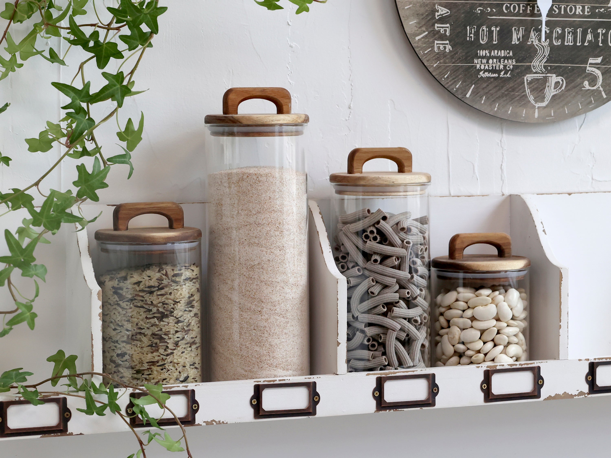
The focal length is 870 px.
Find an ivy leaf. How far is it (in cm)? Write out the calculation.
Pixel: (91, 180)
Opposite edges: (80, 198), (99, 160)
Size in the image = √((99 − 80)² + (198 − 160)²) = 42 px
Real size ≈ 3.8 cm
Distance from the camera = focal length × real size / size in the image = 870 × 3.8 / 42 = 78.7 cm
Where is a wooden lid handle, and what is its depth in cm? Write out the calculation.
Pixel: (148, 209)
Opposite edges: (112, 214), (183, 213)
Size in the image = √((183 − 112)² + (214 − 213)²) = 71 px
Real size ≈ 7.2 cm
Distance from the camera = focal length × real size / size in the image = 870 × 7.2 / 71 = 88.2 cm
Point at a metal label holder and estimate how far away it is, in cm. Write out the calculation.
Pixel: (170, 421)
Opposite edges: (126, 414), (199, 406)
Size in the image = √((199 − 126)² + (414 − 406)²) = 73 px
Real size ≈ 7.0 cm
Distance from the camera = focal length × real size / size in the image = 870 × 7.0 / 73 = 83.4 cm
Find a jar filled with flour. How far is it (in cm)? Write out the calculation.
Pixel: (256, 239)
Opposite edges: (256, 87), (256, 378)
Size in the image = 378 − 87 = 291 px
Real size ≈ 29.0 cm
Distance from the camera = focal length × real size / size in the image = 870 × 29.0 / 291 = 86.7 cm
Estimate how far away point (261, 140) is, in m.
0.878
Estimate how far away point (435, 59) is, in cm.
101.4
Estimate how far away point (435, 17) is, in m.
1.011
